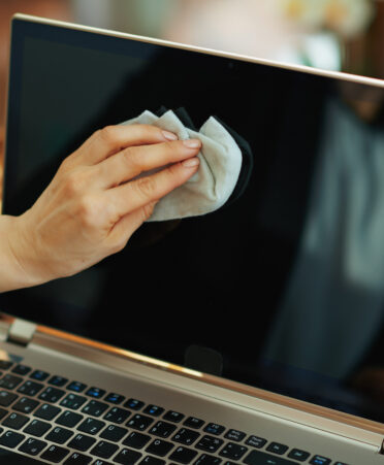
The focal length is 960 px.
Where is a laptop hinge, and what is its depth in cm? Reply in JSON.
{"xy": [21, 332], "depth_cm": 74.2}
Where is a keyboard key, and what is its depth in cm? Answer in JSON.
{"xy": [232, 451], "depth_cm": 63.6}
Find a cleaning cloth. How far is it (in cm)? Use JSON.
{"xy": [208, 172], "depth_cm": 63.4}
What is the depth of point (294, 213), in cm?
65.2
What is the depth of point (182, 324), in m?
0.696
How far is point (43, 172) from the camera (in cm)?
71.2
